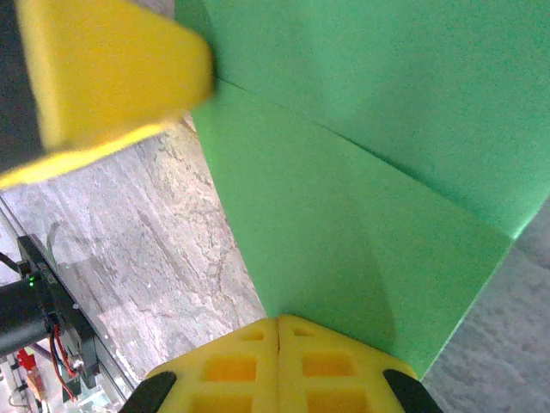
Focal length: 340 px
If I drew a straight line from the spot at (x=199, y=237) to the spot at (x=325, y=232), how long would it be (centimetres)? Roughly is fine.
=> 6 centimetres.
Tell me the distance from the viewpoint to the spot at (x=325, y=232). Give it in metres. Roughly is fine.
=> 0.07 metres.
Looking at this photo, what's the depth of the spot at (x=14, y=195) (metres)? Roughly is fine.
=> 0.38 metres.
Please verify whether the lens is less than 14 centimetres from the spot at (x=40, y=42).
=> Yes.
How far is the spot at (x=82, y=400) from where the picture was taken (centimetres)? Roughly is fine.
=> 31 centimetres.
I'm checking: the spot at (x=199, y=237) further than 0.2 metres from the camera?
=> No.
